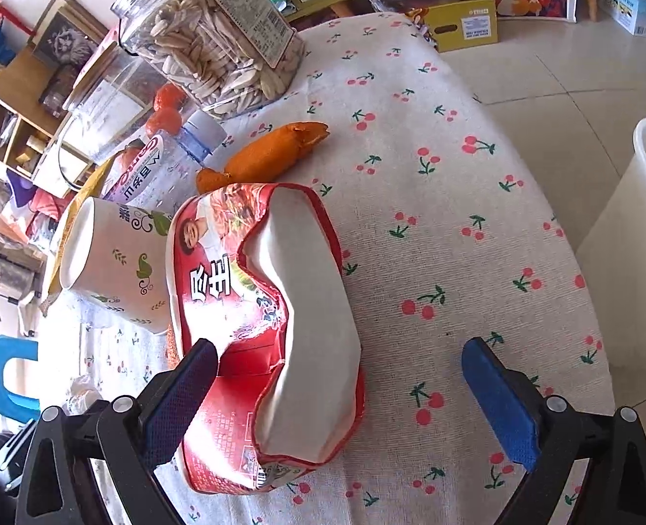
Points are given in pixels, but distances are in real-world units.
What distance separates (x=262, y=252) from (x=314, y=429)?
54 mm

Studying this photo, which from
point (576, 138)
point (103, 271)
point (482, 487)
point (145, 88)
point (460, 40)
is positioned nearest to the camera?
point (482, 487)

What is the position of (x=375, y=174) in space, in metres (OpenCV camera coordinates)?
(0.027, -0.046, 0.149)

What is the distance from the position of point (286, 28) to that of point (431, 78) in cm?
13.2

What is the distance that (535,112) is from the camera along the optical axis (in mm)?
417

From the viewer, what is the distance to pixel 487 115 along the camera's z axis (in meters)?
0.138

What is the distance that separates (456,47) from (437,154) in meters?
0.653

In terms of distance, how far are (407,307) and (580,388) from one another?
3.47 inches

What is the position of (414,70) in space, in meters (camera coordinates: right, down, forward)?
(0.060, -0.131, 0.167)

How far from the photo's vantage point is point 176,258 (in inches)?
5.23

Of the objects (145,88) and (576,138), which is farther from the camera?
(576,138)

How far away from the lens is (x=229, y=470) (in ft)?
0.274

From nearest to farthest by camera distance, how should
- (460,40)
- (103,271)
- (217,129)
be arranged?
1. (103,271)
2. (217,129)
3. (460,40)

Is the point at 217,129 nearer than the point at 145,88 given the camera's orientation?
Yes

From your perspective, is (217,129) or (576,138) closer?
(217,129)

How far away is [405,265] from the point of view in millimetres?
128

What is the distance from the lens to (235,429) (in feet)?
0.297

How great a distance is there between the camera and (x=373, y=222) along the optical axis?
14.1cm

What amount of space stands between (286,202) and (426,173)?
82 mm

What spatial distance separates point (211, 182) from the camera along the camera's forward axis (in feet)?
0.552

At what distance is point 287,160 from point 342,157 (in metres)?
0.031

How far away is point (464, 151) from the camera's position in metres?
0.135

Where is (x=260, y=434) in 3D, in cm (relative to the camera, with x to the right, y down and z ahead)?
(-1.7, 4.5, 6.8)
